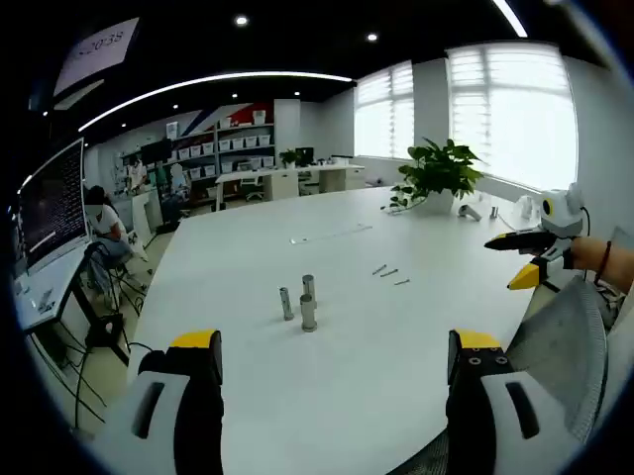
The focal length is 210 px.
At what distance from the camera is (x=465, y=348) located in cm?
7.8

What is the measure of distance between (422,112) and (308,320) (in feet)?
10.485

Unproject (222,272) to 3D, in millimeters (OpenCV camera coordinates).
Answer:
(-272, 79, 473)

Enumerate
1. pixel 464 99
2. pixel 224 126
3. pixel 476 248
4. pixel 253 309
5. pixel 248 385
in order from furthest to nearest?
pixel 224 126 > pixel 464 99 > pixel 476 248 > pixel 253 309 > pixel 248 385

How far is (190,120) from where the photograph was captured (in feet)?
12.465

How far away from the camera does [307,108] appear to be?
489.4 centimetres

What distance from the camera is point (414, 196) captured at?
0.859 meters

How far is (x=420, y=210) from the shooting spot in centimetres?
94.8

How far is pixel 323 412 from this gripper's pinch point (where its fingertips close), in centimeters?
16.4

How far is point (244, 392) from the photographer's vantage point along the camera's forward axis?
0.205 meters

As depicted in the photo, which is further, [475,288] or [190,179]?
[190,179]

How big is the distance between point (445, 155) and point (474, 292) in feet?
2.294

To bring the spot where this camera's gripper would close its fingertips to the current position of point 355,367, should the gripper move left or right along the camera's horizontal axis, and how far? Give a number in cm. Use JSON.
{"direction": "right", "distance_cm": 3.0}

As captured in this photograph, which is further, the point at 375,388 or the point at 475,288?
the point at 475,288

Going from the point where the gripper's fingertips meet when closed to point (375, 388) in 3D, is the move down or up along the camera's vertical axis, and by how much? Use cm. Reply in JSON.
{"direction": "down", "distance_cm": 13.2}

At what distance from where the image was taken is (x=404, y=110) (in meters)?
2.782

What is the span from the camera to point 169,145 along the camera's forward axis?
8.386ft

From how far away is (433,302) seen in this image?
36.5cm

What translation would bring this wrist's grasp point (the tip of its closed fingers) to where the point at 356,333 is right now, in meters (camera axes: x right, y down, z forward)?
(0.037, 0.090, 0.195)

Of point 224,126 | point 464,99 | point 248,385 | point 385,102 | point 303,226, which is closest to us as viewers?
point 248,385

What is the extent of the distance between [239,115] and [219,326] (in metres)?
5.609

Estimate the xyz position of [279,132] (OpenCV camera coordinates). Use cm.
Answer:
(-129.3, -277.7, 470.9)

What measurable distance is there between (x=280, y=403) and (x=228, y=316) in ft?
0.660

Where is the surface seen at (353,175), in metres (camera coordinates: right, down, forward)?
(0.370, -1.080, 3.326)

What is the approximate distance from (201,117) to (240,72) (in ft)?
7.007

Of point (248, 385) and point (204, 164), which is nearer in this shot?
point (248, 385)

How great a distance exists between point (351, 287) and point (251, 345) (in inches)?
9.09
